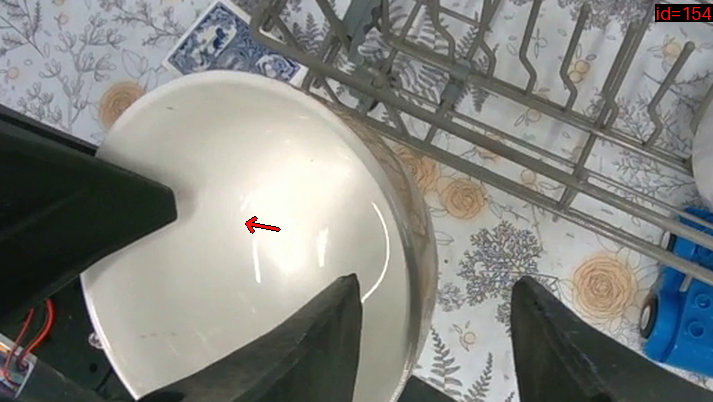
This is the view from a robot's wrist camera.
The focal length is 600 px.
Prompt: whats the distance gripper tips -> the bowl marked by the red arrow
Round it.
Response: 9 centimeters.

